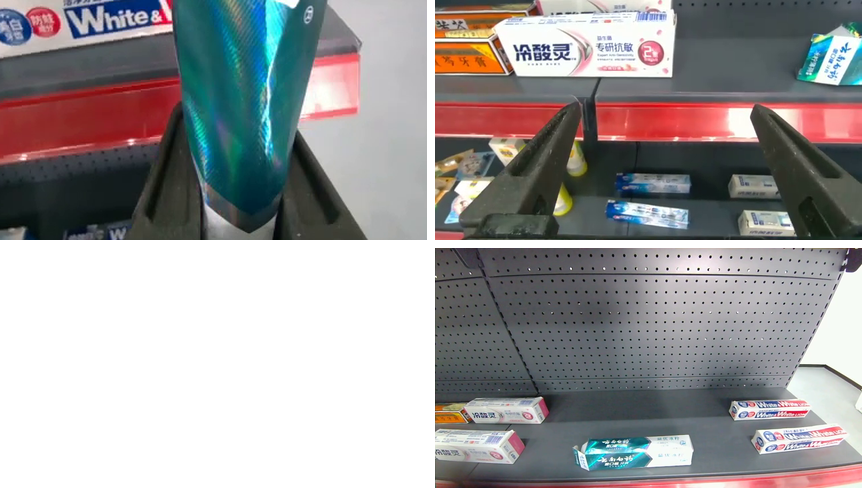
Query: what is distance of point <129, 173> to the camera
Report lengths in inches. Spell it out.
Result: twenty-eight inches
Query: Please compute the straight-line distance between point <131, 127> and point <149, 2>. Report lengths in inches. Spell it out.
Result: three inches
Query: is point <131, 127> behind point <16, 209> depth-wise
Result: no
Query: Estimate the camera's range to point <412, 10>. Report lengths in inches. Spell it out.
Result: seventy-one inches
Query: What's the depth to point <173, 88>? Report lengths in inches. Spell it out.
Result: nine inches
